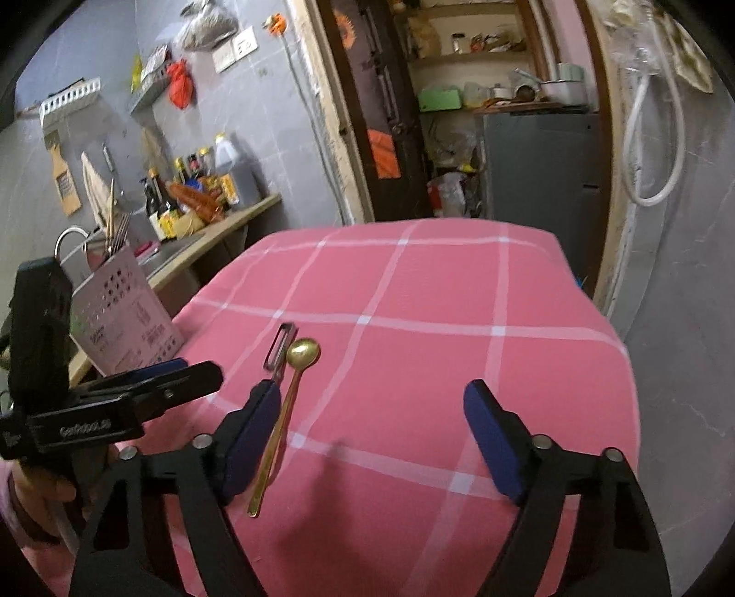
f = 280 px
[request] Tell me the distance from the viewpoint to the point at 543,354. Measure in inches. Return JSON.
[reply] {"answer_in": 5.8}
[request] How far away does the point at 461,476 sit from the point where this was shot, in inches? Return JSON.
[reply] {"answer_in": 4.2}
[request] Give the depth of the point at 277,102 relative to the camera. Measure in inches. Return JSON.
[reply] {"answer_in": 22.5}
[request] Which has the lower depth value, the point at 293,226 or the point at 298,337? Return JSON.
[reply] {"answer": "point at 298,337"}
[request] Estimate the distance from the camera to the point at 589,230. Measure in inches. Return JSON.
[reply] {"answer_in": 31.1}
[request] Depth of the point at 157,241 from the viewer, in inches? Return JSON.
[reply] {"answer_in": 31.6}
